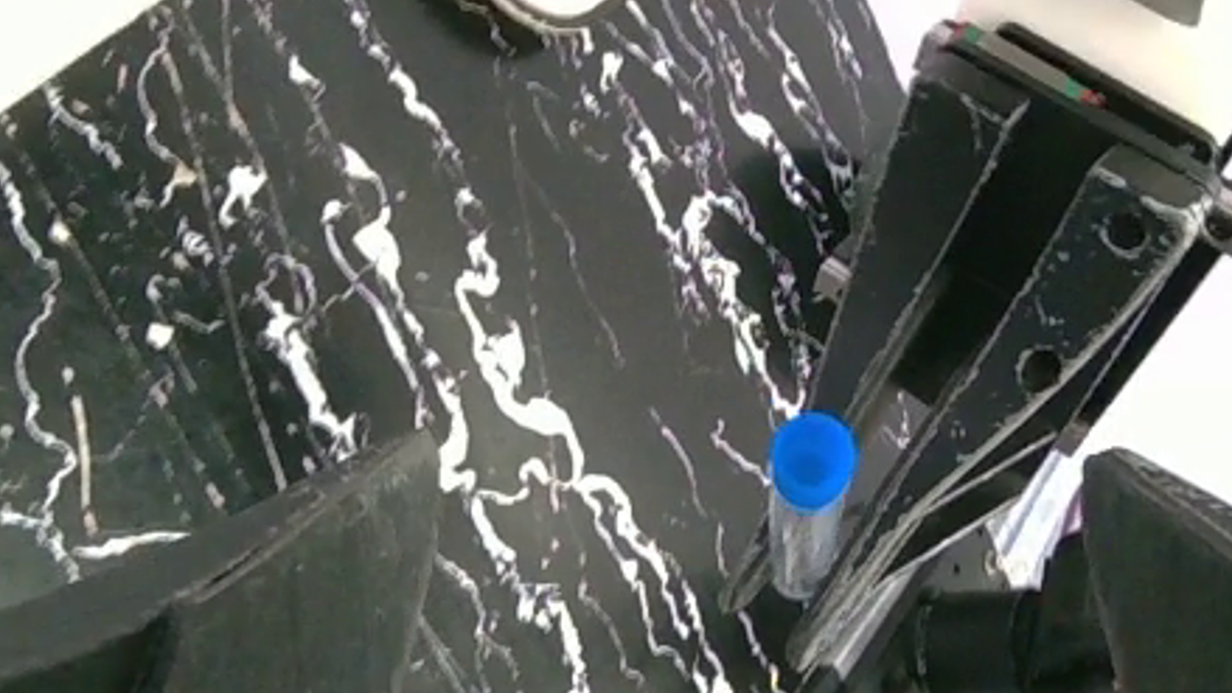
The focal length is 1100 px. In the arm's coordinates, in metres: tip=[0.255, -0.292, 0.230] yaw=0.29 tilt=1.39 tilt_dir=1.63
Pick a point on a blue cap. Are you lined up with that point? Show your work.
Blue cap: pixel (815, 447)
Going straight down, the gripper lands at: (79, 607)
Offset right in the picture ≈ 0.016 m
Offset up in the picture ≈ 0.007 m
Picture right, in the arm's axes = (cos(yaw), sin(yaw)) = (cos(0.29), sin(0.29)) = (0.958, 0.286)
Picture up, in the arm's axes = (-sin(yaw), cos(yaw)) = (-0.286, 0.958)
Move = offset right · picture right + offset up · picture up = 0.016 · (0.958, 0.286) + 0.007 · (-0.286, 0.958) = (0.013, 0.011) m
Goal = tip + move = (0.255, -0.292) + (0.013, 0.011) = (0.268, -0.281) m
Distance to move = √(0.013² + 0.011²) = 0.017 m
Lined up (within 0.02 m)? 0.017 < 0.02, so yes
